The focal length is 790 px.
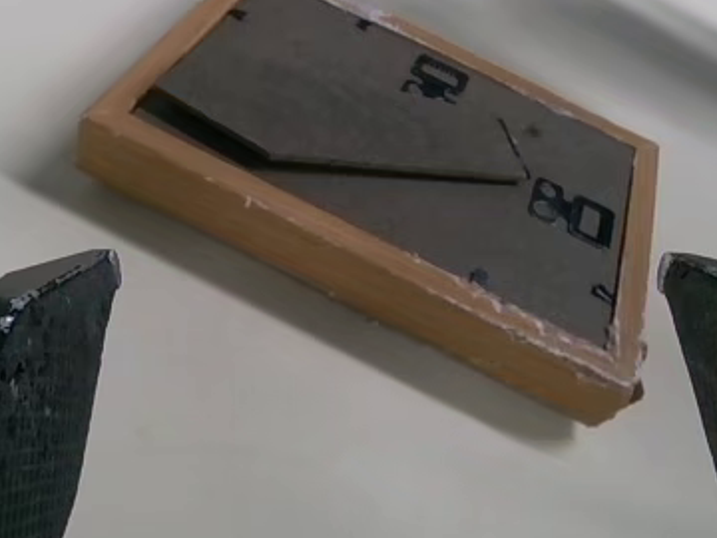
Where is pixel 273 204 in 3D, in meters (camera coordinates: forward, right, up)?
(0.206, -0.022, 0.017)

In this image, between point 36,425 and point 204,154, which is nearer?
point 36,425

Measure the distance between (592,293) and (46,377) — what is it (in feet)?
0.596

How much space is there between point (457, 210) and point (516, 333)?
0.043m

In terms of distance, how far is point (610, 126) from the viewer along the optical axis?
0.946 ft

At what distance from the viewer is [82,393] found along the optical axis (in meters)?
0.087

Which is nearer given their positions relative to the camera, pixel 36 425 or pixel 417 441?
pixel 36 425

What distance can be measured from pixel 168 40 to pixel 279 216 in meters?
0.070

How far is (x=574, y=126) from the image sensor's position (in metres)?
0.281

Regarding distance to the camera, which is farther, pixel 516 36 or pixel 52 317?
pixel 516 36

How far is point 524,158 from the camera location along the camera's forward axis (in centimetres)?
26.1

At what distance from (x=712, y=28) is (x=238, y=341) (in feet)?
1.157

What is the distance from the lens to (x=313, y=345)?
0.695ft

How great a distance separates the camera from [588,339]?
8.53 inches

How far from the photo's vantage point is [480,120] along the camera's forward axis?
26.5cm

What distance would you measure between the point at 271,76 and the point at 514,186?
83 millimetres

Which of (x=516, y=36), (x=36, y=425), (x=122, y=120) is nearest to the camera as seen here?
(x=36, y=425)

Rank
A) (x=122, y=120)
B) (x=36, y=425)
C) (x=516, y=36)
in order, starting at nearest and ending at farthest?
(x=36, y=425) < (x=122, y=120) < (x=516, y=36)

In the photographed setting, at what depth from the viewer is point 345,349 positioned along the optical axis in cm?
21.5

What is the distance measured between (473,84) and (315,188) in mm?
89

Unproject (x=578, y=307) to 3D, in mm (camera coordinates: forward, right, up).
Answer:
(224, 61, -11)

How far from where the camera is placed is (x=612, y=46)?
378 millimetres

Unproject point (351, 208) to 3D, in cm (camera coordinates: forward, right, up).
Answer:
(21.7, -0.2, 1.7)
